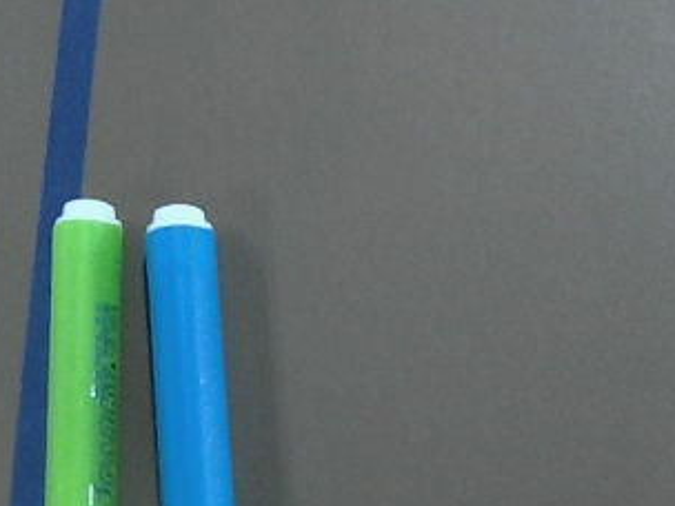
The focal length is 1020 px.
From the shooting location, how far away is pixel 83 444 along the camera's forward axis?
227 millimetres

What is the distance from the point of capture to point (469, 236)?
0.24m

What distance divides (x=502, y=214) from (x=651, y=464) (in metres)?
0.06

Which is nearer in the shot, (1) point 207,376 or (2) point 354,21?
(1) point 207,376

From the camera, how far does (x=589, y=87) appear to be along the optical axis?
238 mm

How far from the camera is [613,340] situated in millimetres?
226

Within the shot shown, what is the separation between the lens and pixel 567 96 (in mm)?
239

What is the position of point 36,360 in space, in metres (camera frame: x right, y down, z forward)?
(-0.071, 0.025, 0.246)

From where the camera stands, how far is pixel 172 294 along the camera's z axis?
23.0 cm

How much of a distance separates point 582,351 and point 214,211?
92 mm

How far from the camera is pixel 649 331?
0.23 m

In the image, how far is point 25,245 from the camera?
0.25m

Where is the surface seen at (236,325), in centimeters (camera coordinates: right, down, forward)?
(-2.3, 1.7, 24.1)

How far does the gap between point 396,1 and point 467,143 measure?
0.04 m

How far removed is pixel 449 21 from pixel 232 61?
55 mm

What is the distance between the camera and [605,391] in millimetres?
224

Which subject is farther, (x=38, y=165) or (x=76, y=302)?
(x=38, y=165)

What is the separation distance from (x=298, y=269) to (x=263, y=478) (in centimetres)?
4.8

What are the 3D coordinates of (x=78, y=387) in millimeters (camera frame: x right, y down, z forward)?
(-57, 29, 230)

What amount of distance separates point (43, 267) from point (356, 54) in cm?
9.1
